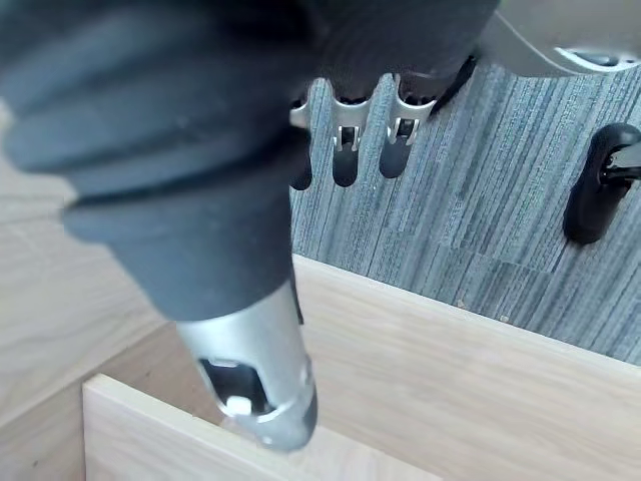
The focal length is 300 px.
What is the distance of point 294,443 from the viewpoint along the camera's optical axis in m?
0.070

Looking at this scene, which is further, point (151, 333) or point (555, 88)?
point (555, 88)

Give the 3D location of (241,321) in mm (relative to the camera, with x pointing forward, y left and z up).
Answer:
(53, 12, -12)

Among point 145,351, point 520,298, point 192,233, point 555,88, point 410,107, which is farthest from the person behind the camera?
point 520,298

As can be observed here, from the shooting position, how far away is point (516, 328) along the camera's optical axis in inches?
22.05

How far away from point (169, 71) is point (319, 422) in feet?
2.471

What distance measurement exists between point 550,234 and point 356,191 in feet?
1.133

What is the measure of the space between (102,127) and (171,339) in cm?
37.7

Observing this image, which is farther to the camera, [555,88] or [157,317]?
[555,88]

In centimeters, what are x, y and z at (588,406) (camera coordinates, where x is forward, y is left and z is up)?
(50.9, -47.9, -26.4)

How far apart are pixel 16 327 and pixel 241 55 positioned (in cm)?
26.7

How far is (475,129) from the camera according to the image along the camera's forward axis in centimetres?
51.3

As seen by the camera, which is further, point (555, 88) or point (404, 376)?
point (404, 376)

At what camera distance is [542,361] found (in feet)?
1.690

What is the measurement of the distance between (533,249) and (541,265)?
0.033 m

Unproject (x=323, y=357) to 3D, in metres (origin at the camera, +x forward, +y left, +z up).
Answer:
(0.632, -0.027, -0.218)

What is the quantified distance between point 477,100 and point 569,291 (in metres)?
0.370

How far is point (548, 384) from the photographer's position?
1.704ft

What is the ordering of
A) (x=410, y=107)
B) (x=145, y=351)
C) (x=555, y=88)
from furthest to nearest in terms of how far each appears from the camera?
(x=555, y=88)
(x=145, y=351)
(x=410, y=107)

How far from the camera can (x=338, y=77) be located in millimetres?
67

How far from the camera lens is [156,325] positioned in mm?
336

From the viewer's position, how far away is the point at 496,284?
565 mm

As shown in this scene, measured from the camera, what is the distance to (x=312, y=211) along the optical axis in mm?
627
